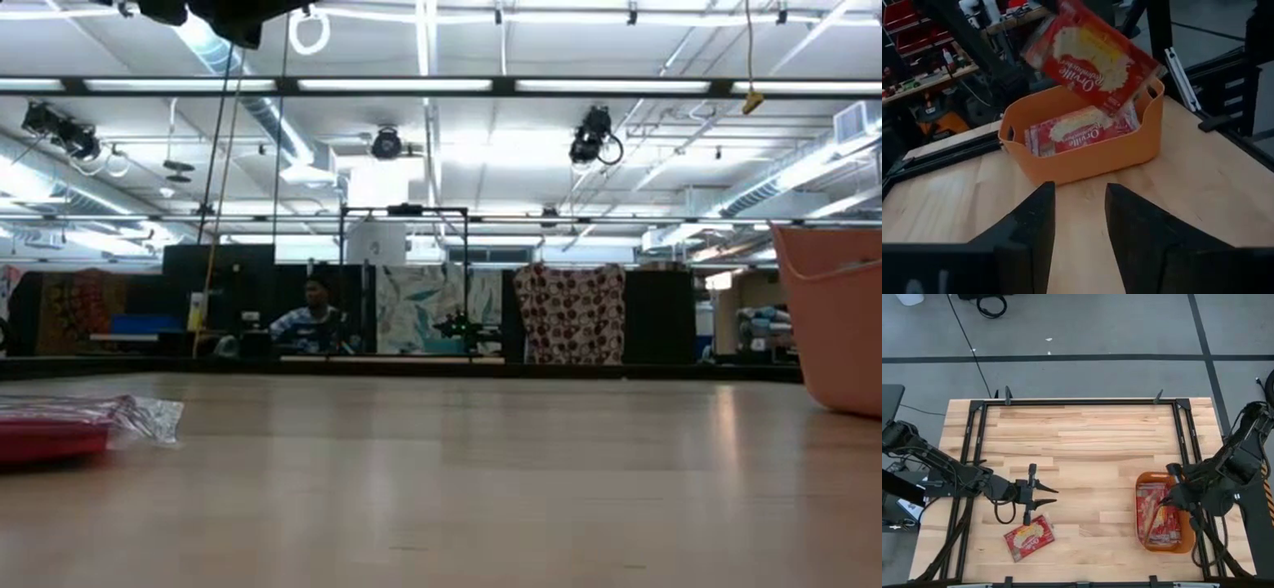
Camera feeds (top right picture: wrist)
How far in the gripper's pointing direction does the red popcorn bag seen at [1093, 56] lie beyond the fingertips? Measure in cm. I'd say 27.2 centimeters.
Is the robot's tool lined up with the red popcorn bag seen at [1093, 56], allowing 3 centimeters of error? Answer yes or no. no
